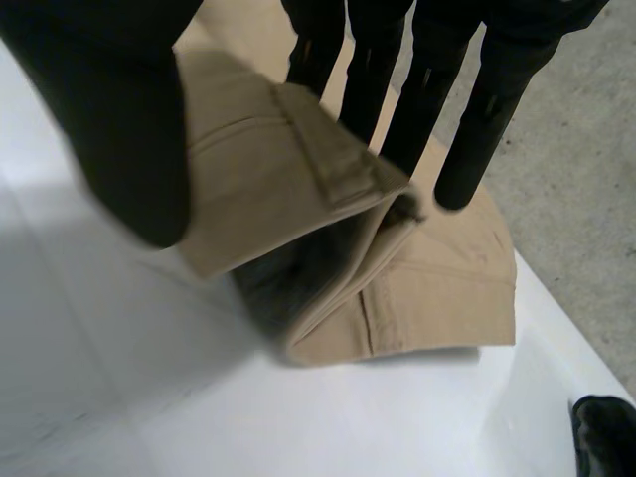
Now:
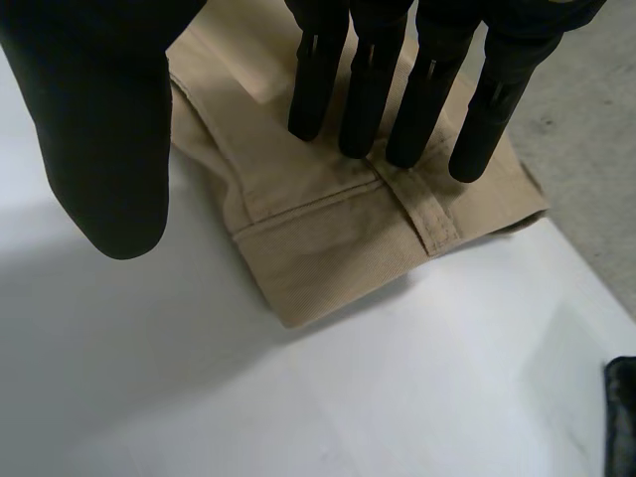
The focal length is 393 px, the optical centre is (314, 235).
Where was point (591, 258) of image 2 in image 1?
[551, 283]
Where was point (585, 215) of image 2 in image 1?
[545, 238]
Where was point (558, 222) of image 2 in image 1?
[518, 245]
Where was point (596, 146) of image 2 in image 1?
[555, 168]
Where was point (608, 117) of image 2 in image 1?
[566, 139]
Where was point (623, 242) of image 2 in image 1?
[582, 267]
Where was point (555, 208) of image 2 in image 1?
[514, 230]
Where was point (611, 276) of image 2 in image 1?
[571, 302]
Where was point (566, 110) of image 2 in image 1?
[525, 131]
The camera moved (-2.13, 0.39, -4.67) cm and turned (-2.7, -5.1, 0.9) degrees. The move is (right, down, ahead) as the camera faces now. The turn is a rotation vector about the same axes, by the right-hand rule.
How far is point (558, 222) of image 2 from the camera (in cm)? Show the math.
In image 1: (518, 245)
Lens distortion: small
With the camera's turn undone = (518, 245) rotated by (2.7, 5.1, -0.9) degrees = (565, 223)
Shift in x = 565 − 558 = 7 px, too small to triangulate
Estimated depth ≈ 56.3 cm
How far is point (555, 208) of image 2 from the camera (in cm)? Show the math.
In image 1: (514, 230)
Lens distortion: small
With the camera's turn undone = (514, 230) rotated by (2.7, 5.1, -0.9) degrees = (560, 207)
Shift in x = 560 − 555 = 5 px, too small to triangulate
Estimated depth ≈ 56.2 cm
